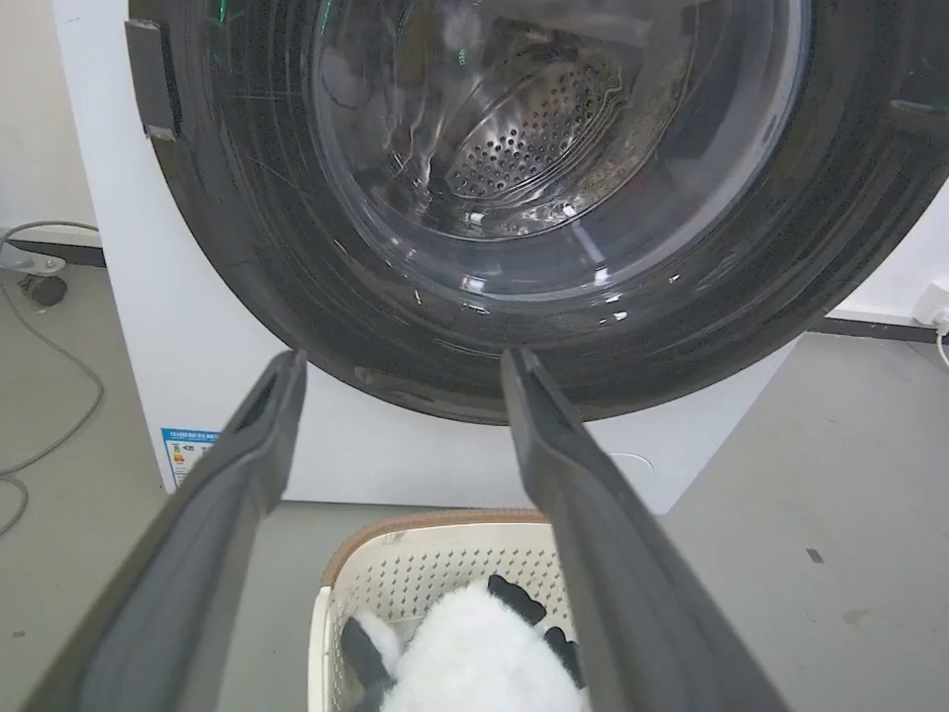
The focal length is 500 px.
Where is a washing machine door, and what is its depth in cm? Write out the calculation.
Position in the image: (247, 236)
Edge pixels: (177, 204), (929, 204)
Apparent size = 929 - 177 = 752 px
Real size ≈ 50.0 cm
Depth = focal length × real size / apparent size = 500 × 50.0 / 752 = 33.2 cm
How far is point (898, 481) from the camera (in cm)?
76.3
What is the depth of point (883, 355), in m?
1.069
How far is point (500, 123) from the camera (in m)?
0.382
